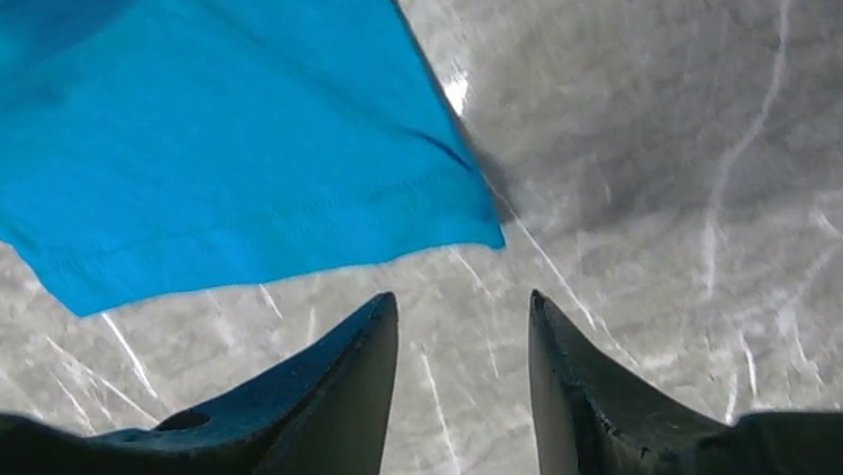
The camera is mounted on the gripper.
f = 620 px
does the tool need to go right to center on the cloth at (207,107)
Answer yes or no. no
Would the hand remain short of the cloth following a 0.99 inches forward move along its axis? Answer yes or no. yes
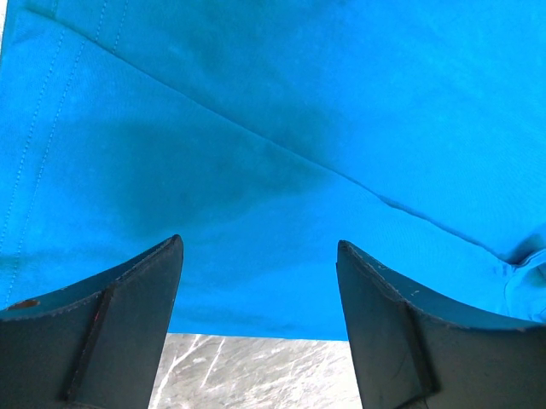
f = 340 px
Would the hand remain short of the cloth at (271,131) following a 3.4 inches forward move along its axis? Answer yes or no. no
